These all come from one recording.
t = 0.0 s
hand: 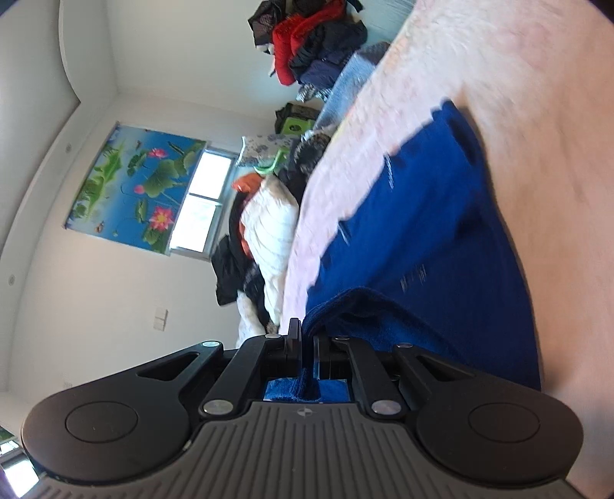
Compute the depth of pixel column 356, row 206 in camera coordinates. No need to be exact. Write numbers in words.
Forty-nine centimetres
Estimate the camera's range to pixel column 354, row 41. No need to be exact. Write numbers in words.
One hundred twenty-five centimetres
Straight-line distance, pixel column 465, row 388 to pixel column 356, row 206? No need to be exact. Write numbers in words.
Forty-five centimetres
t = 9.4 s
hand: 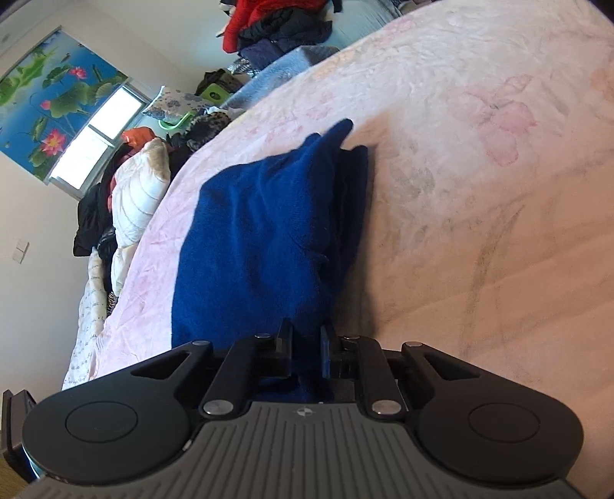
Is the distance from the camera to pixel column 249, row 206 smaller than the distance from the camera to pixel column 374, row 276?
No
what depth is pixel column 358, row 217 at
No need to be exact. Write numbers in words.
Twenty centimetres
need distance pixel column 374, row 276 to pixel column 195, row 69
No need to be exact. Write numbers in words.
Two hundred ninety-six centimetres
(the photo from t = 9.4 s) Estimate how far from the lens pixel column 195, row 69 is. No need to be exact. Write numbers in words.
Two hundred twenty-one centimetres
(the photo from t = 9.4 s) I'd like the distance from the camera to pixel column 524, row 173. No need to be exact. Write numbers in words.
Thirteen centimetres
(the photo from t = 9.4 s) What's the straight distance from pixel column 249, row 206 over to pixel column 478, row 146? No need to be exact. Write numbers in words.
Nineteen centimetres
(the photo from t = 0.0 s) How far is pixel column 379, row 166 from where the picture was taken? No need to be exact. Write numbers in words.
Forty-four centimetres
